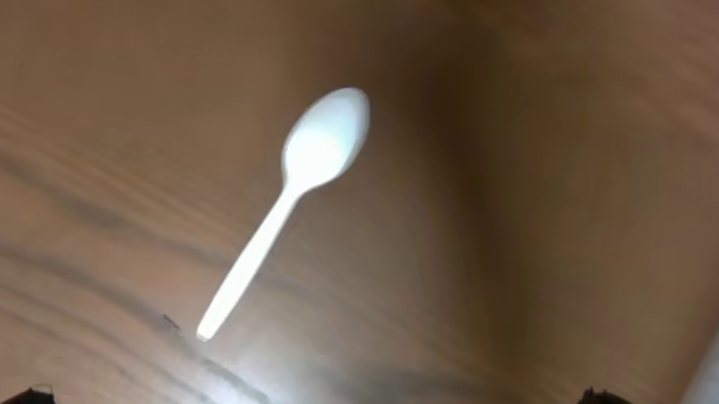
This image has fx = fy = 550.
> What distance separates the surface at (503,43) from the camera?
about 333 mm
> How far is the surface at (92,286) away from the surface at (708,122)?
about 374 mm
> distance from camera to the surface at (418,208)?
about 325 mm
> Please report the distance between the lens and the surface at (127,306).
about 311 mm
